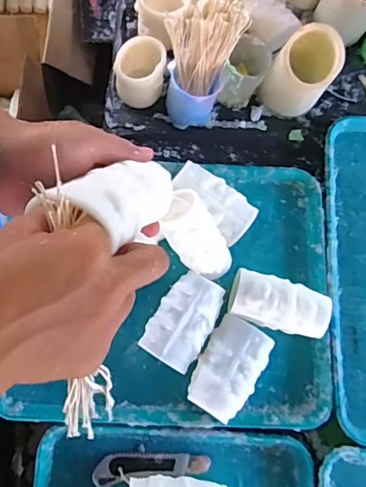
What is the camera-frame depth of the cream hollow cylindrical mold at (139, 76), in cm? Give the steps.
Opposite edges: (139, 35), (139, 109)
True size across the view ≈ 10.2 cm
Size in the image = 109 - 35 = 74 px
Focal length ≈ 490 px
Distance from the camera = focal length * true size / size in the image = 490 * 10.2 / 74 = 67.5 cm
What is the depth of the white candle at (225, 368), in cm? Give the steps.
Opposite edges: (254, 325), (206, 413)
True size across the view ≈ 12.6 cm
Size in the image = sqrt((254 - 206)^2 + (413 - 325)^2) = 100 px
Distance from the camera = focal length * true size / size in the image = 490 * 12.6 / 100 = 61.7 cm
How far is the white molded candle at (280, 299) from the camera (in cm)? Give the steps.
Opposite edges: (230, 291), (330, 318)
True size across the view ≈ 13.4 cm
Size in the image = sqrt((330 - 230)^2 + (318 - 291)^2) = 104 px
Distance from the camera = focal length * true size / size in the image = 490 * 13.4 / 104 = 63.1 cm
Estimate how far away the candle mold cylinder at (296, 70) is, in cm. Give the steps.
Opposite edges: (333, 28), (267, 112)
True size across the view ≈ 14.7 cm
Size in the image = sqrt((333 - 267)^2 + (112 - 28)^2) = 107 px
Distance from the camera = focal length * true size / size in the image = 490 * 14.7 / 107 = 67.3 cm
